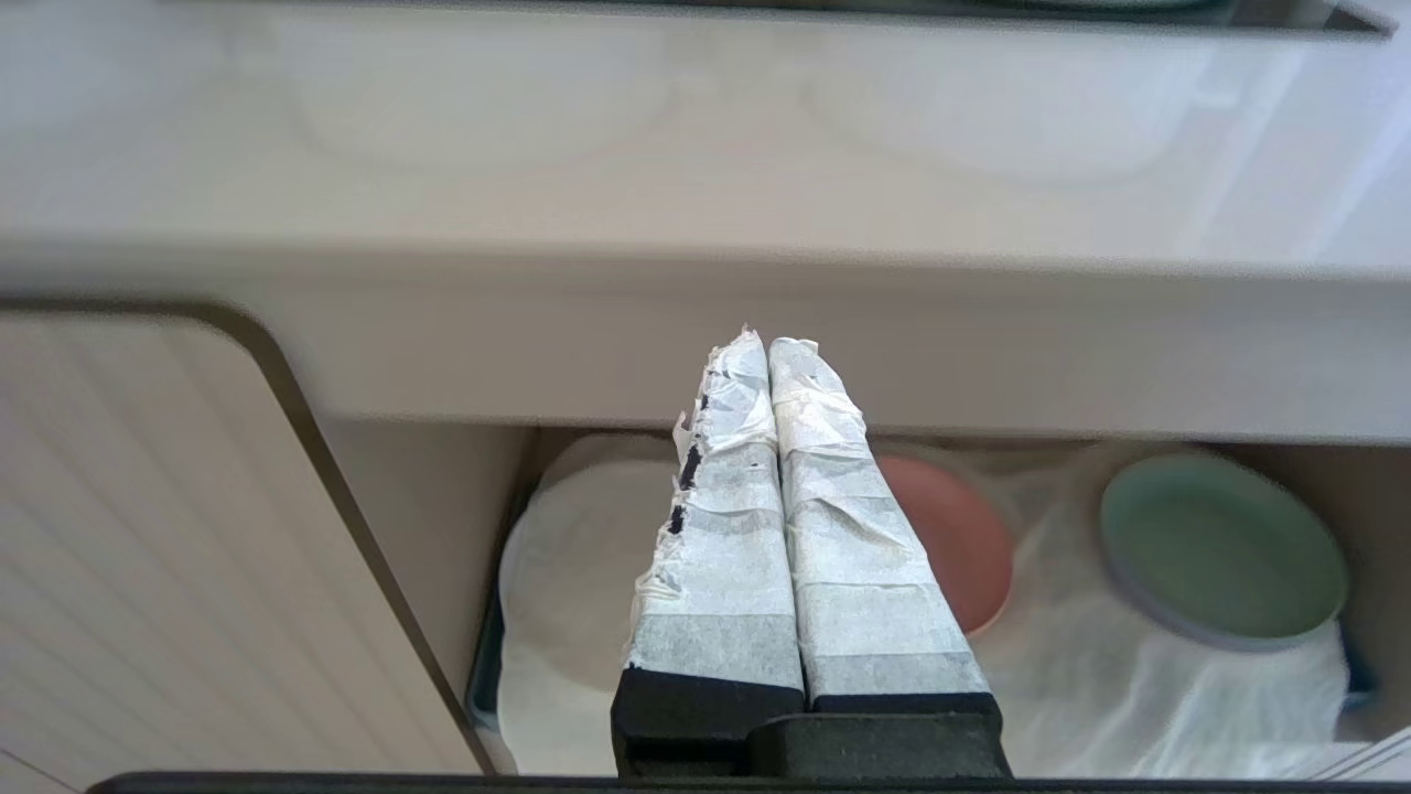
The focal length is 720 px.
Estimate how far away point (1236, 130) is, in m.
0.359
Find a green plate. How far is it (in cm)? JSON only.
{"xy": [1219, 551], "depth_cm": 67.6}
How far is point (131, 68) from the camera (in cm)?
36.7
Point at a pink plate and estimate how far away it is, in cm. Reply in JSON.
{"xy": [947, 540], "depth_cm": 69.7}
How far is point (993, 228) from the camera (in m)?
0.283
